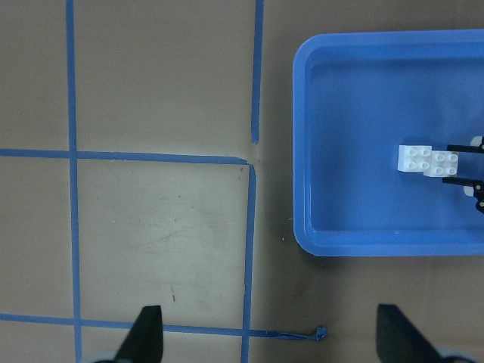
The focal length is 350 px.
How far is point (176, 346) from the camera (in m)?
0.499
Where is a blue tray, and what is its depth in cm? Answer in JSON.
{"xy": [373, 92], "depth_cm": 43.9}
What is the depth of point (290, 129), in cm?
45.1
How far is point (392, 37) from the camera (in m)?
0.400
